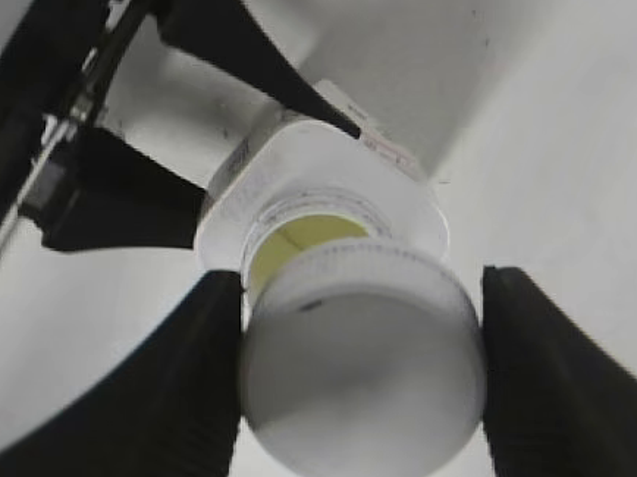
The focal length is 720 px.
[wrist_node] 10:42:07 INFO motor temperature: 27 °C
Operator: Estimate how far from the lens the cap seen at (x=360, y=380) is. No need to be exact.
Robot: ~109 mm
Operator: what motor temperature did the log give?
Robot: the log gave a motor temperature of 27 °c.
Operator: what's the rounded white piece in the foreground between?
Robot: it's between the two dark gripper fingers at the bottom of the view.
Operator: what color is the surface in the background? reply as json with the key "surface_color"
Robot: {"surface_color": "light grey"}
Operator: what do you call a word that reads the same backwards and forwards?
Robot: a palindrome
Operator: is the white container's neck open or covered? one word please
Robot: open
